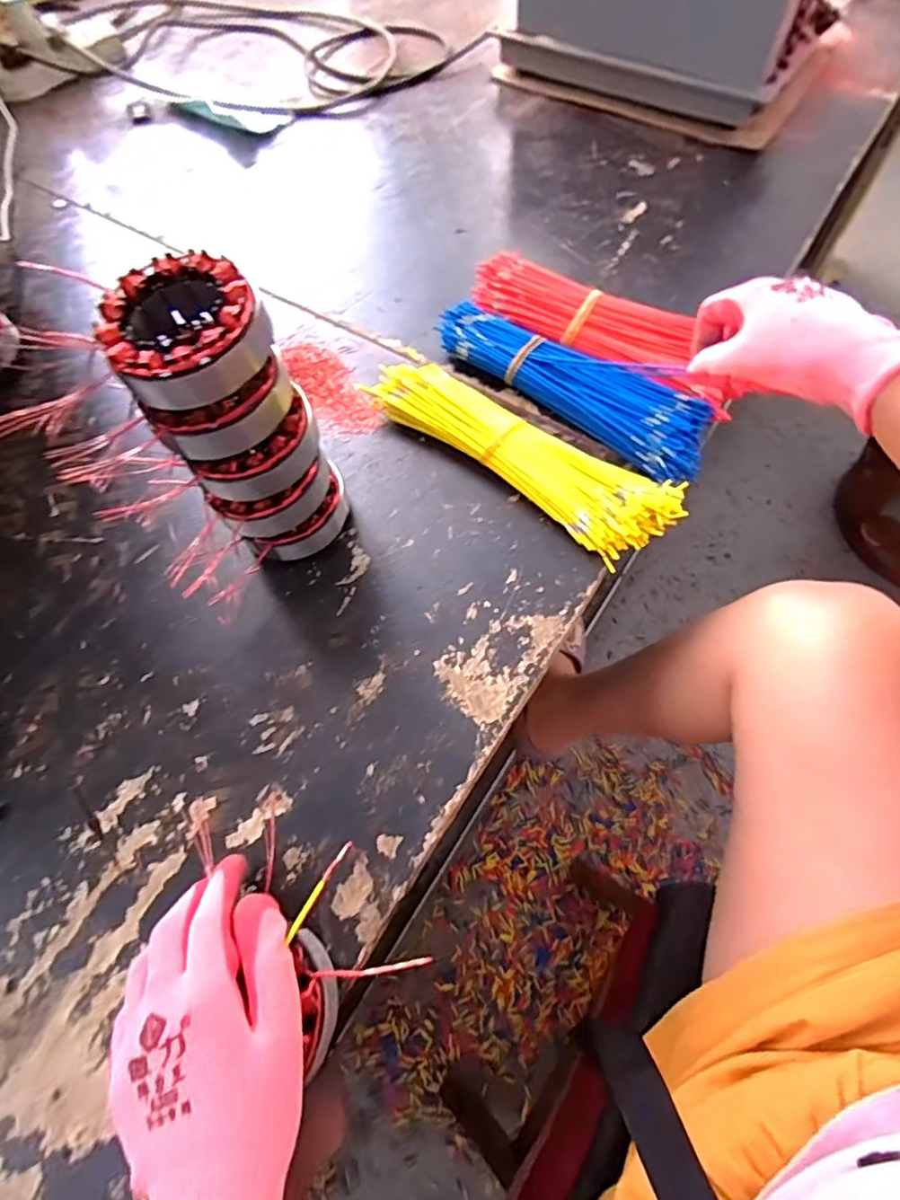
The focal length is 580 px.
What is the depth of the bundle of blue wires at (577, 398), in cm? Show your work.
Opposite edges: (437, 329), (702, 448)
True span ≈ 24.9 cm
Apparent span = sqrt((702 - 437)^2 + (448 - 329)^2) = 290 px
Distance from the camera = focal length * true span / apparent span = 580 * 24.9 / 290 = 49.8 cm
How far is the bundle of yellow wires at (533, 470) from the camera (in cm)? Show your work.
Opposite edges: (365, 387), (662, 535)
True span ≈ 26.8 cm
Apparent span = sqrt((662 - 365)^2 + (535 - 387)^2) = 332 px
Distance from the camera = focal length * true span / apparent span = 580 * 26.8 / 332 = 46.8 cm
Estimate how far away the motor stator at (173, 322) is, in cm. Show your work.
Opposite edges: (112, 369), (255, 293)
True span ≈ 8.9 cm
Apparent span = sqrt((255 - 112)^2 + (369 - 293)^2) = 162 px
Distance from the camera = focal length * true span / apparent span = 580 * 8.9 / 162 = 31.9 cm
